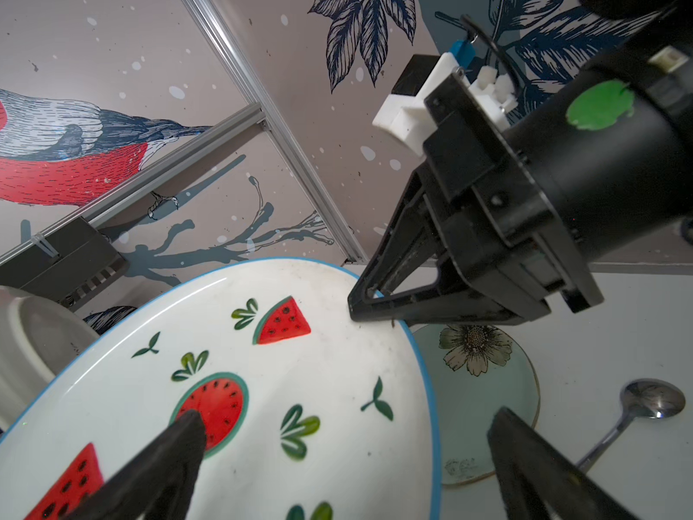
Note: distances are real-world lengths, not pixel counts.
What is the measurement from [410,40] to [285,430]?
44.6cm

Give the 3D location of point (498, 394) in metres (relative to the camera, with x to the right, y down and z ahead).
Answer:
(0.173, 0.142, 0.336)

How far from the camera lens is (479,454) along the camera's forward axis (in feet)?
0.990

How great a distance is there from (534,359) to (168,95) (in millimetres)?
741

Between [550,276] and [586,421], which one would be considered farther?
[586,421]

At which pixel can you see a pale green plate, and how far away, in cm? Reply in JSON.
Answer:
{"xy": [484, 395], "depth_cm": 34.4}

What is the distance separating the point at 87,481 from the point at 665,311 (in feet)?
1.630

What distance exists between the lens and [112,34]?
0.512m

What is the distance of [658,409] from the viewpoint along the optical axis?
0.264 m

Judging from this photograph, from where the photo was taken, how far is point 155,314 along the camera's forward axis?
0.196 meters

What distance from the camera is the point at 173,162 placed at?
53.4cm

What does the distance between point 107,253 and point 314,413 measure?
0.409m

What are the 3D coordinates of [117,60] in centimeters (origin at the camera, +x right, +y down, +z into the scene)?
(-41.5, -33.8, 51.9)

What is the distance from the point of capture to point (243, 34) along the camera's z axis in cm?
57.1

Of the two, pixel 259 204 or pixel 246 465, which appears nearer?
pixel 246 465

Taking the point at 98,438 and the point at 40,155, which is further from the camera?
the point at 40,155

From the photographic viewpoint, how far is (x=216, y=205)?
2.071ft

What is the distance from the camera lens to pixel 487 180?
0.083 meters
